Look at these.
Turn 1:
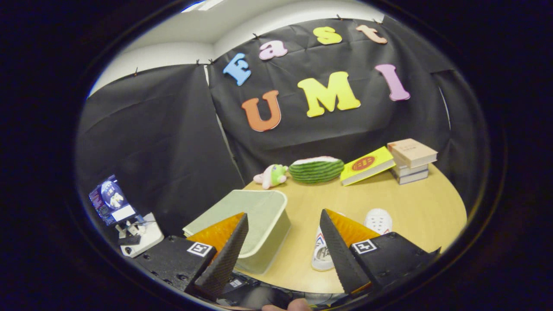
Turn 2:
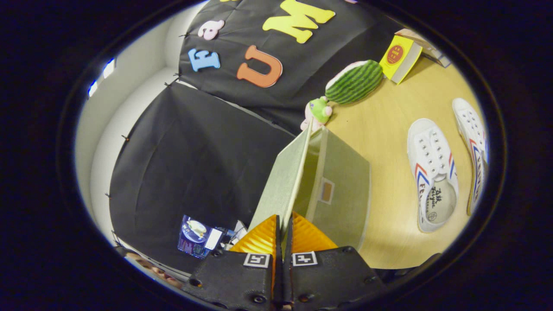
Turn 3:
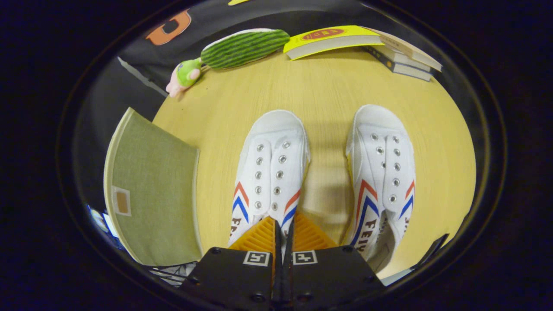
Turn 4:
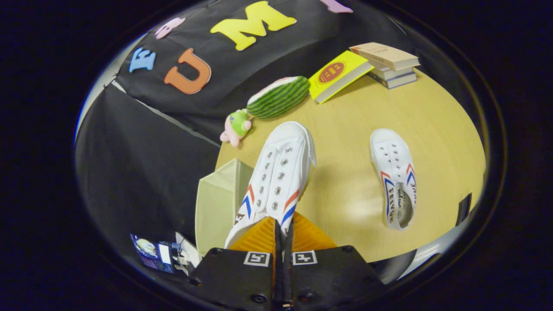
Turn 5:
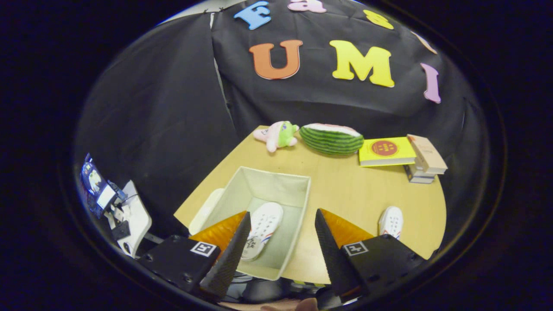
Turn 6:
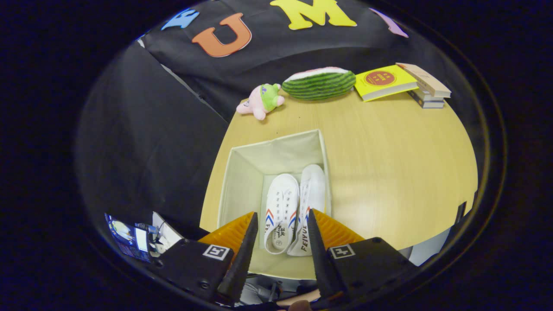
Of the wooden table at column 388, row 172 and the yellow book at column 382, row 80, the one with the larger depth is the yellow book.
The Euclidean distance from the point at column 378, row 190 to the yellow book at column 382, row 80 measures 46.8 centimetres.
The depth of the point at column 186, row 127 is 75.2 centimetres.
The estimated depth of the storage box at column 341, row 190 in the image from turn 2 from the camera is 20.1 centimetres.
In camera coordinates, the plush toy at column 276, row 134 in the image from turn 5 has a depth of 64.4 centimetres.
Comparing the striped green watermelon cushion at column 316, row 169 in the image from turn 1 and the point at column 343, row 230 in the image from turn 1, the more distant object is the striped green watermelon cushion at column 316, row 169 in the image from turn 1.
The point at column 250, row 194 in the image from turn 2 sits 103.9 centimetres from the camera.
